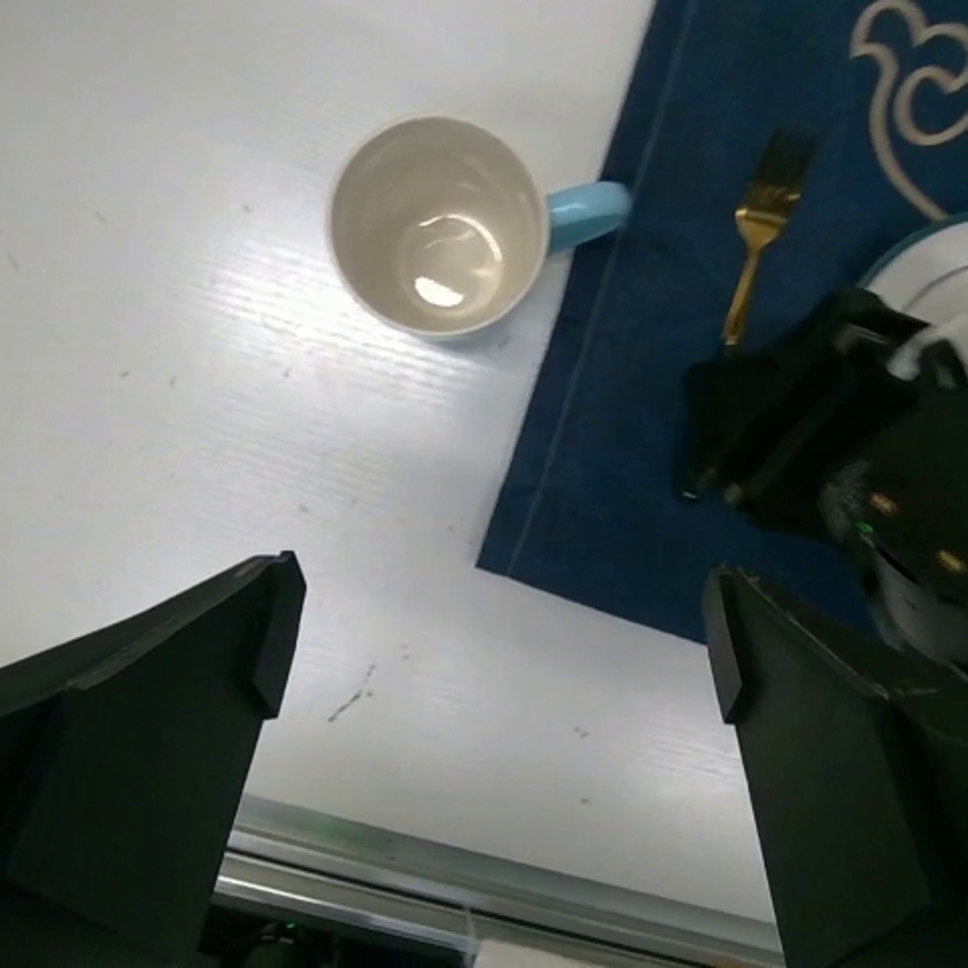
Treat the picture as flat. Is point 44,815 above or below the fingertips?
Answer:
Below.
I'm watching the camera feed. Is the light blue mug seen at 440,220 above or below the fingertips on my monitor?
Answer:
Above.
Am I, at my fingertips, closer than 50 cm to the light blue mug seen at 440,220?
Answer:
Yes.
